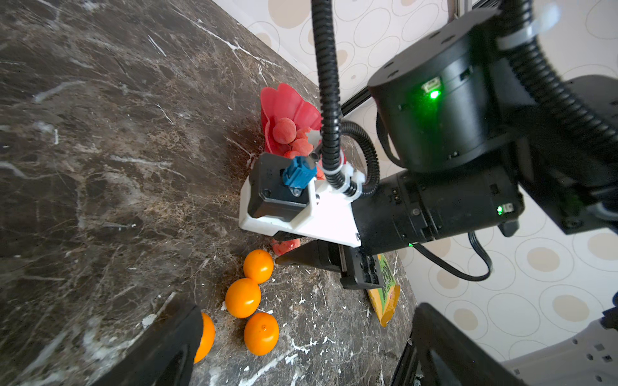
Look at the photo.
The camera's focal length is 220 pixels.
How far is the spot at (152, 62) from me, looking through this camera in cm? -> 25.3
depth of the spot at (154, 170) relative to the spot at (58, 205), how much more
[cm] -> 5.9
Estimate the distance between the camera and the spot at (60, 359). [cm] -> 12.6
